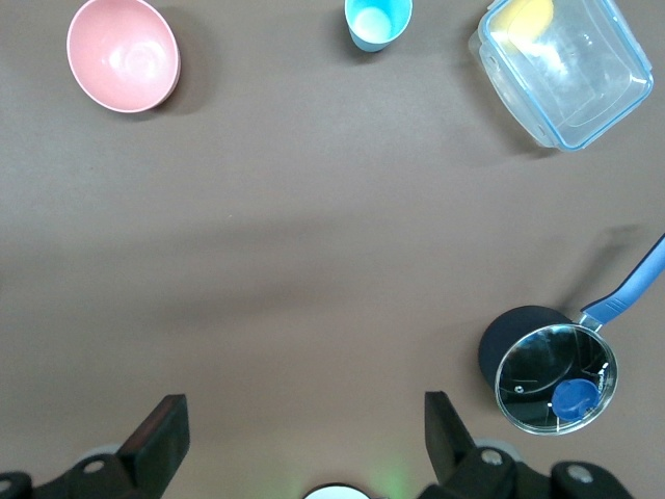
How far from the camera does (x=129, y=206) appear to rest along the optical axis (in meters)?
0.582

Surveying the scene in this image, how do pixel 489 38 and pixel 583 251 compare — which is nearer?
pixel 489 38

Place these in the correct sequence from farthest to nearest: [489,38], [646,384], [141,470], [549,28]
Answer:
[646,384] → [549,28] → [489,38] → [141,470]

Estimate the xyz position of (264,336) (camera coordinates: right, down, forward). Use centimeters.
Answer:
(-11.0, 13.3, 62.8)

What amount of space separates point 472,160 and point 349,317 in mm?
292

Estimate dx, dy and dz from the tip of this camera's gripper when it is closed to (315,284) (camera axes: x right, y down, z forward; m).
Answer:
(-0.019, -0.010, 0.445)

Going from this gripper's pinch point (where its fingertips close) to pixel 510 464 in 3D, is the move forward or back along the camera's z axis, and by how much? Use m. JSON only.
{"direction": "back", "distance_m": 0.063}

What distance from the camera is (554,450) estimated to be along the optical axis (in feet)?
2.212

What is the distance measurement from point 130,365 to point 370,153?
500 millimetres

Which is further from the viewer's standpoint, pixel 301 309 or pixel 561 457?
pixel 561 457

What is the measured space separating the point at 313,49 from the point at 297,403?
21.00 inches

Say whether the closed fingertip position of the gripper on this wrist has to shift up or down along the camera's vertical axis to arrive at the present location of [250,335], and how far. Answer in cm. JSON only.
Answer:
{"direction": "down", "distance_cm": 7.1}

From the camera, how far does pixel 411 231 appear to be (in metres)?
0.591

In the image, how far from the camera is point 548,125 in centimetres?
48.1

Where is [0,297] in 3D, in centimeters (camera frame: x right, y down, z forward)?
(-51.4, 7.2, 61.2)

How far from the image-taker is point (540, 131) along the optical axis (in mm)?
500

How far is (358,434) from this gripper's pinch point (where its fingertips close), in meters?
0.562

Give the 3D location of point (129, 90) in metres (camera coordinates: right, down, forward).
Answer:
(-0.272, -0.212, 0.527)

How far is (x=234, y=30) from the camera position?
0.531 m

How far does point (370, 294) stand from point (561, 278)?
29.1cm

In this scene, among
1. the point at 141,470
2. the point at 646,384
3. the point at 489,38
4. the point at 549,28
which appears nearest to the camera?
the point at 141,470

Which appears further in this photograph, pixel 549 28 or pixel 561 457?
pixel 561 457

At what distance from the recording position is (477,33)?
52.2 cm

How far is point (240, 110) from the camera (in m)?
0.553

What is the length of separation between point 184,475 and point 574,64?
0.861m

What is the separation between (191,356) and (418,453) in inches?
16.13

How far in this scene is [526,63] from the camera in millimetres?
477
